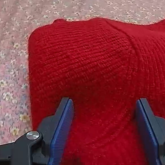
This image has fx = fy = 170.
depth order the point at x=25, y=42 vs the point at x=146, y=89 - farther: point at x=25, y=42
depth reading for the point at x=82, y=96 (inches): 4.8
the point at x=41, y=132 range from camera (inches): 3.4
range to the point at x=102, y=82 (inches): 4.9
